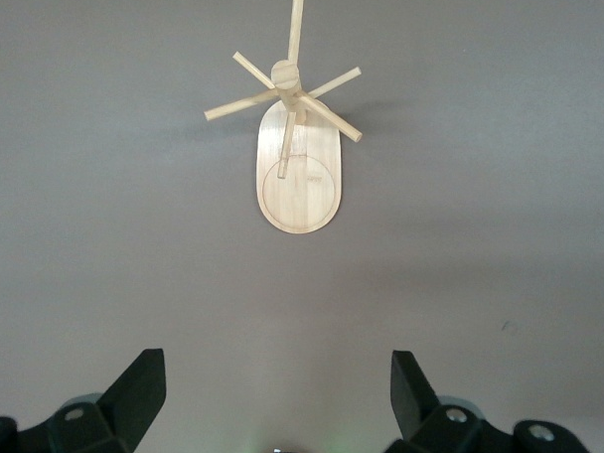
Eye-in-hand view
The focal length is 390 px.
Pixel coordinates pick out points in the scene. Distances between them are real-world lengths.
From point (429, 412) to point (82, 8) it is 742 millimetres.
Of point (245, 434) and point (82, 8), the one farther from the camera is point (245, 434).
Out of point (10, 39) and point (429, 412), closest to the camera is point (429, 412).
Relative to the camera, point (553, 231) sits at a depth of 633 millimetres.
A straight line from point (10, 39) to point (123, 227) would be 346 millimetres long.
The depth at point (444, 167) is 625 millimetres.
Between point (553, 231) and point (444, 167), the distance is 214 millimetres.
